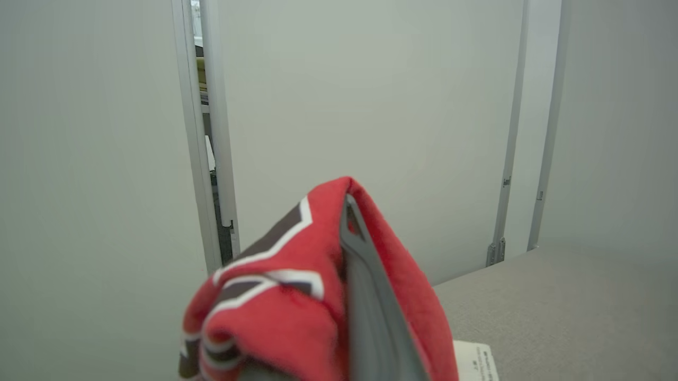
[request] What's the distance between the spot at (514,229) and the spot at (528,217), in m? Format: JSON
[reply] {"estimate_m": 0.090}
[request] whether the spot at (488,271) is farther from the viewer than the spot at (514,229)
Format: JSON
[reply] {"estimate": false}
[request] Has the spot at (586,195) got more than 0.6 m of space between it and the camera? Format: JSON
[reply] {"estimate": true}
